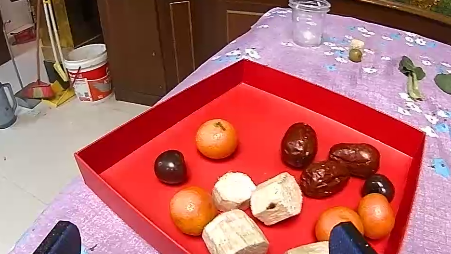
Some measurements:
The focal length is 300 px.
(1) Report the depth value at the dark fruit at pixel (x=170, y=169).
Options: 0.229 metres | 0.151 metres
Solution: 0.229 metres
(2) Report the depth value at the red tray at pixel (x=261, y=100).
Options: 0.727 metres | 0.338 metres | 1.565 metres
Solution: 0.338 metres
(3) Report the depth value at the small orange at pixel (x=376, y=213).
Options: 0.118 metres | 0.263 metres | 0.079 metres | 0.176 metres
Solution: 0.176 metres
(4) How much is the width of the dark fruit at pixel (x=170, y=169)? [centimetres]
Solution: 2.5 centimetres.
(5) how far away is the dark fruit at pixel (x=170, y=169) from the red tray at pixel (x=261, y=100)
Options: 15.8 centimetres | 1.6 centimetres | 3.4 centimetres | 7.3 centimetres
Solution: 15.8 centimetres
